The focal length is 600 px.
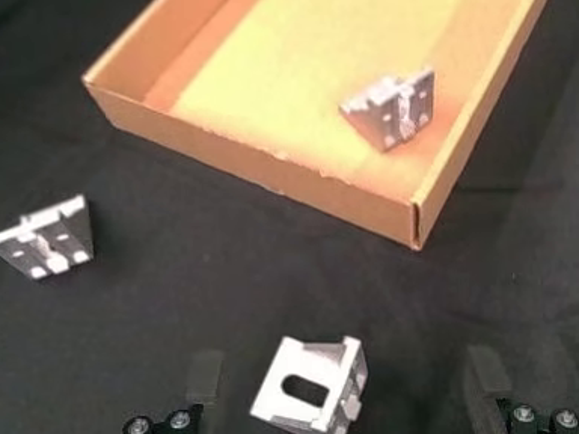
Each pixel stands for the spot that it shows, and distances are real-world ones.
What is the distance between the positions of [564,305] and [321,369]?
10.9 centimetres

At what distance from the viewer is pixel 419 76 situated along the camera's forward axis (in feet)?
0.913

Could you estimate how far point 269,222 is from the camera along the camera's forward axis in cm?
30.4

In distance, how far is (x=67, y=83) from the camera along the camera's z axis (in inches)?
15.02

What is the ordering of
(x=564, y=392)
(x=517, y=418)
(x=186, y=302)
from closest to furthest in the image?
(x=517, y=418)
(x=564, y=392)
(x=186, y=302)

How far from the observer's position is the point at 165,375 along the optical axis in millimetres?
273

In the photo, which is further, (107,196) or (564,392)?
(107,196)

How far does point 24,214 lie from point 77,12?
0.169 meters

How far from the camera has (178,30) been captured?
1.203ft

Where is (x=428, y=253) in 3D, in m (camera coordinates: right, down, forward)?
(0.066, 0.017, 0.281)

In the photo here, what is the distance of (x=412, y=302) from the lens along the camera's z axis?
0.271 m

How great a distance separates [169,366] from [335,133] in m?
0.147

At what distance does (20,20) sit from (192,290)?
0.269 m

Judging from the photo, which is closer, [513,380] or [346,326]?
[513,380]

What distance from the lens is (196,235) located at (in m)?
0.307

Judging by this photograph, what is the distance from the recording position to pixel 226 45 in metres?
0.373

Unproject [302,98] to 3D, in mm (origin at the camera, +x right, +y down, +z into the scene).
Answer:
(7, -69, 340)

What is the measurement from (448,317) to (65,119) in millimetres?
253

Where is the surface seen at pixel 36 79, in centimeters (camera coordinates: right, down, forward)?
(-16.7, -9.2, 38.9)

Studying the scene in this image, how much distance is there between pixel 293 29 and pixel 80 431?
0.837ft

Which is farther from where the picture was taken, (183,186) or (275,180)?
(183,186)

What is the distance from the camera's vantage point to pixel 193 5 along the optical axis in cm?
37.1

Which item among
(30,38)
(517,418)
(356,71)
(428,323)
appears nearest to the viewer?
(517,418)
